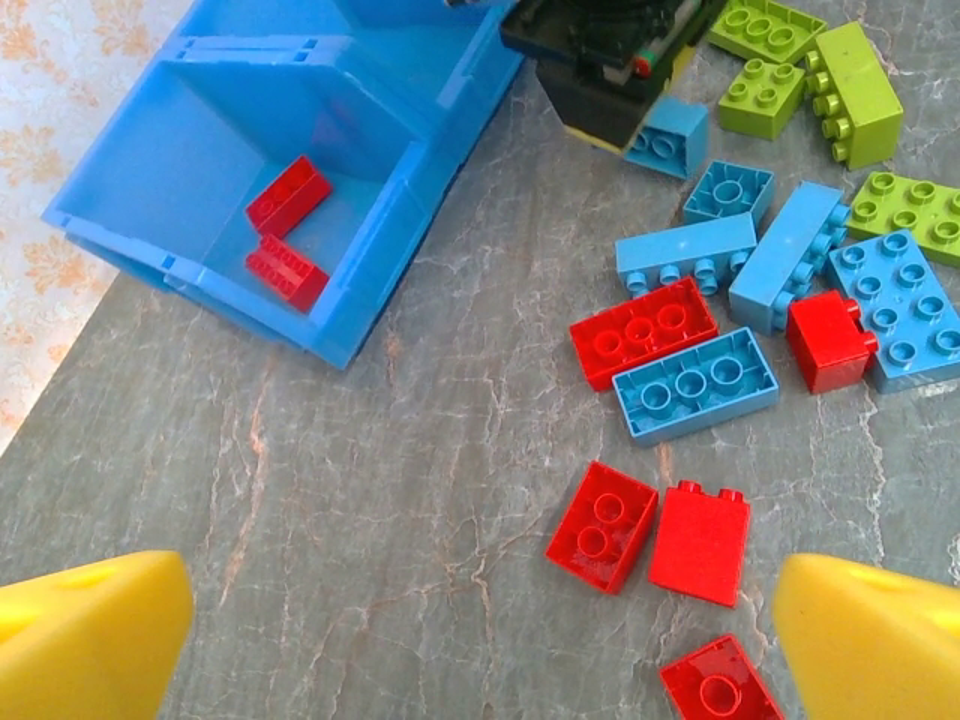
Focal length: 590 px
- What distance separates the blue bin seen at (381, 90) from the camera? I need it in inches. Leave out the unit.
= 13.1
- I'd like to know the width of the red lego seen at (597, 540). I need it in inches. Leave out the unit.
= 1.4
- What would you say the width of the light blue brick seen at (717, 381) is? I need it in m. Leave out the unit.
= 0.035
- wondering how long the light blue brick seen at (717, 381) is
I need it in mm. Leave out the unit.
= 65
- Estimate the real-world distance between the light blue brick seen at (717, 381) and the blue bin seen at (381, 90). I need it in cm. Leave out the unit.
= 24.0
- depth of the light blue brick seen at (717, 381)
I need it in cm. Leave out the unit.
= 25.6
